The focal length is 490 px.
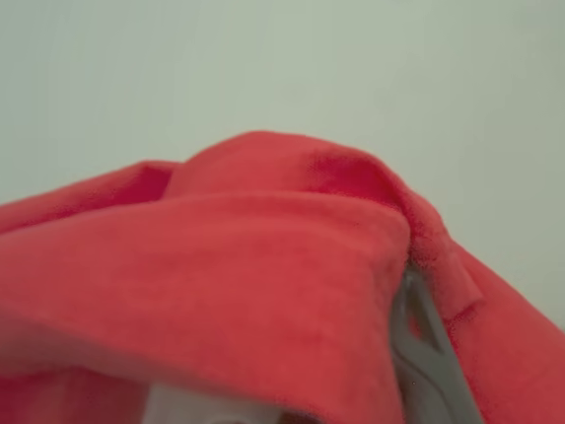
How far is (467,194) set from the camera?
0.67m

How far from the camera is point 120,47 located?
619 millimetres

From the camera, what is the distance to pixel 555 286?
692 millimetres

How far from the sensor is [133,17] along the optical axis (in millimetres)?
615

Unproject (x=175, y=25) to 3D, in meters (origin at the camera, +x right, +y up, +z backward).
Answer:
(-0.115, 0.210, -0.620)

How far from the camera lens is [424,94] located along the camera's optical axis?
655 mm

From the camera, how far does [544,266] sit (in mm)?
689

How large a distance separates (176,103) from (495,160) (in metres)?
0.43

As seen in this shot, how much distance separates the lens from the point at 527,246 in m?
0.69

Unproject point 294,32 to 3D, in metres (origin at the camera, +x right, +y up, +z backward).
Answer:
(0.018, 0.218, -0.631)

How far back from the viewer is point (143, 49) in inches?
24.47

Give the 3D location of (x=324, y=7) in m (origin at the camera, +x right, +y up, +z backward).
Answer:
(0.055, 0.250, -0.629)

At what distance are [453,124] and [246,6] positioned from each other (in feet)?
0.98

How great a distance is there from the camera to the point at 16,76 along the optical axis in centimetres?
61.4

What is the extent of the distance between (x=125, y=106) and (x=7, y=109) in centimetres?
11.8
